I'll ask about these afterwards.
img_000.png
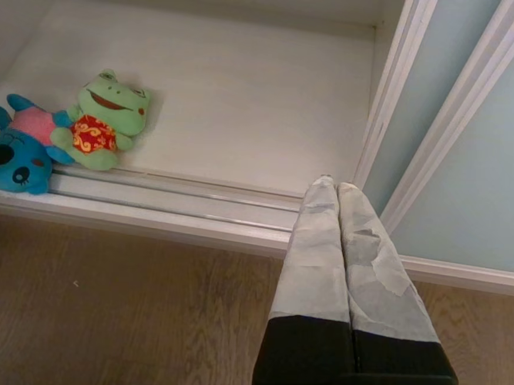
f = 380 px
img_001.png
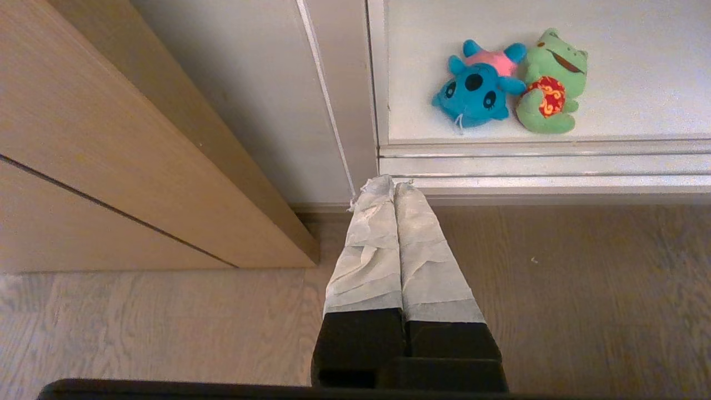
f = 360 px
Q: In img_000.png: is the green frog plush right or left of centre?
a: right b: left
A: b
